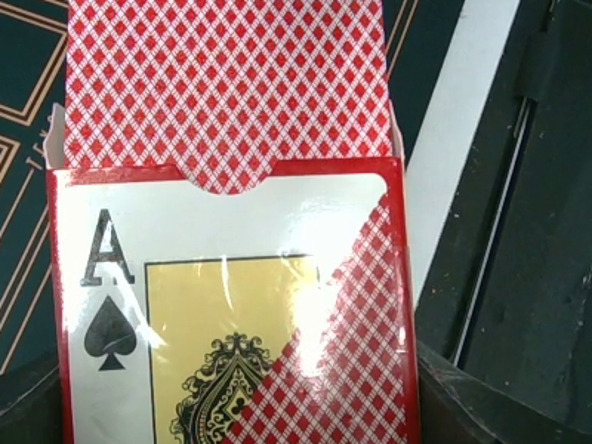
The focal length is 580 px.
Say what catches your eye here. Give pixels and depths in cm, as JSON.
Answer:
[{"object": "red playing-card box", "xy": [233, 410], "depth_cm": 9.8}]

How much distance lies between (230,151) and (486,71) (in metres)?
0.358

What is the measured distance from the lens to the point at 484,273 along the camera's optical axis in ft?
1.252

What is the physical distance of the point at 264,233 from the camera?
10.5cm

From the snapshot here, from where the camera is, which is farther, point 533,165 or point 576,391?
point 533,165

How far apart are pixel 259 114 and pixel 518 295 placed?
310 mm

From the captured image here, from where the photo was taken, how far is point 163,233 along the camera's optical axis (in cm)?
10.3

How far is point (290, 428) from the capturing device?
99 mm

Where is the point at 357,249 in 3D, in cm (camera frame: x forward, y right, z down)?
(10.7, 1.1, 0.5)

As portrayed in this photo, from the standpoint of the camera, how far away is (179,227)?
10.3 centimetres

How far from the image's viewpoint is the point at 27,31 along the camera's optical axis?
408mm

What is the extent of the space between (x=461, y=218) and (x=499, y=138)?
0.065 m

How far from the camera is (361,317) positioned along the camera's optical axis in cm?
10.4

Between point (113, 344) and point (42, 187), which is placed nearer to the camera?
point (113, 344)

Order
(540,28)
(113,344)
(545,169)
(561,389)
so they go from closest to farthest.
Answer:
(113,344), (561,389), (545,169), (540,28)

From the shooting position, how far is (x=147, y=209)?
0.103 metres

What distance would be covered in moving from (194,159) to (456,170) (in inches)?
12.52

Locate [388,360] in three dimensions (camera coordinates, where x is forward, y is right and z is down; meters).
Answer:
(0.104, 0.017, 0.025)
